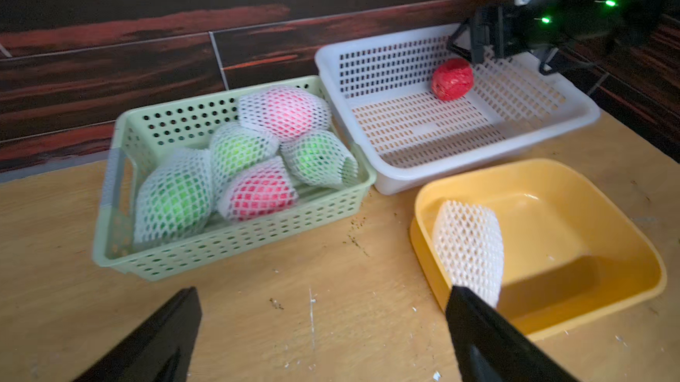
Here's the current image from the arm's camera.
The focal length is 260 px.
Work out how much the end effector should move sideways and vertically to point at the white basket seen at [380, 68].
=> Needs 11.3 cm to the right and 0.5 cm up to point at the white basket seen at [380, 68].
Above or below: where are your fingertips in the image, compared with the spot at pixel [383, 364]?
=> In the image, the fingertips are above the spot at pixel [383, 364].
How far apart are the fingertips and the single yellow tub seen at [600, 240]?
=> I'd put it at 41.2 cm.
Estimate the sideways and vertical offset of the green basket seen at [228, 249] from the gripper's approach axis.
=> In the gripper's own frame, pointing the fingers straight at the green basket seen at [228, 249] calls for a shift of 10.4 cm to the left and 13.9 cm down.
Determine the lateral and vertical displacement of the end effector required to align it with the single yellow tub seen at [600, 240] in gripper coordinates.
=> Aligning the claw with the single yellow tub seen at [600, 240] in the gripper frame takes 34.4 cm to the right and 14.3 cm down.
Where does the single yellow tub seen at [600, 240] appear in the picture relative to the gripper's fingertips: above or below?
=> The single yellow tub seen at [600, 240] appears above the gripper's fingertips in the picture.
